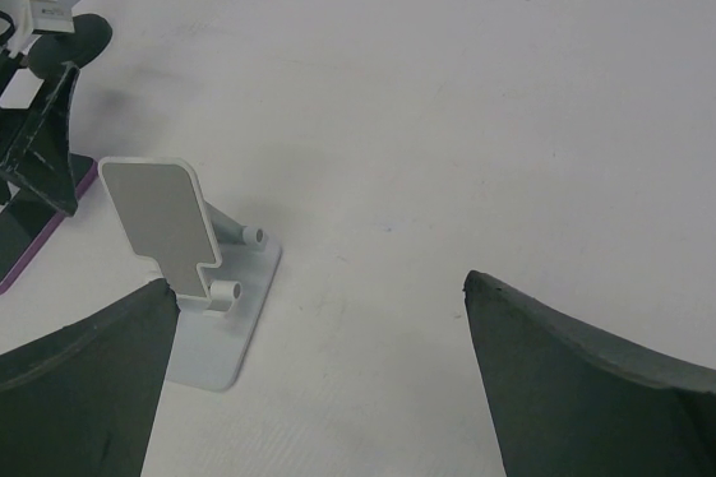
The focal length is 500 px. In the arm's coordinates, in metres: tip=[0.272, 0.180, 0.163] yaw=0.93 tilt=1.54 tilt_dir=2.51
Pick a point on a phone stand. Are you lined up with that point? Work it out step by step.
Phone stand: pixel (215, 260)
Spot straight below the gripper: (401, 428)
Gap right in the picture ≈ -0.085 m
Gap up in the picture ≈ 0.077 m
Picture right, in the arm's axes = (cos(yaw), sin(yaw)) = (cos(0.93), sin(0.93)) = (0.598, 0.802)
Picture up, in the arm's axes = (-sin(yaw), cos(yaw)) = (-0.802, 0.598)
Move = gap right × picture right + gap up × picture up = -0.085 × (0.598, 0.802) + 0.077 × (-0.802, 0.598) = (-0.113, -0.022) m
Target = tip + move = (0.272, 0.180) + (-0.113, -0.022) = (0.159, 0.158) m
Distance to move = √((-0.113)² + (-0.022)²) = 0.115 m
Lined up (within 0.02 m)? 0.115 ≥ 0.02, so no
